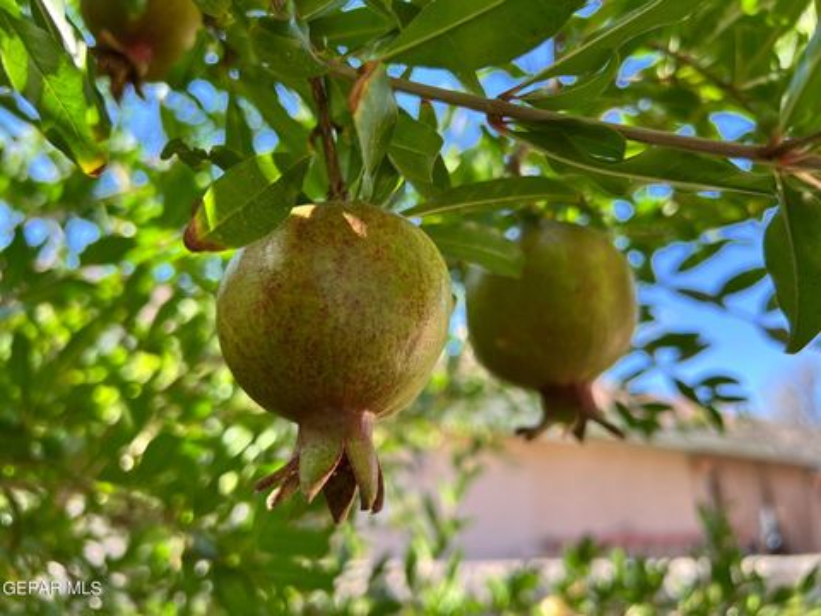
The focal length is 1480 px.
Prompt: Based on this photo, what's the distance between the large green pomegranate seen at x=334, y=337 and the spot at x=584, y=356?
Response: About 17.4 centimeters, straight-line.

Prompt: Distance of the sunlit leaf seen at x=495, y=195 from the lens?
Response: It's 47.6 centimeters away.

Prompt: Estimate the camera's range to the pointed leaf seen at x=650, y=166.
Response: I'd say 43.9 centimeters.

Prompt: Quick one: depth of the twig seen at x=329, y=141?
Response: It's roughly 45.1 centimeters from the lens.

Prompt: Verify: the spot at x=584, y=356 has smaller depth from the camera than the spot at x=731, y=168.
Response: Nope.

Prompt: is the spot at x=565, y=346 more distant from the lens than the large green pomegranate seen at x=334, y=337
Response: Yep.

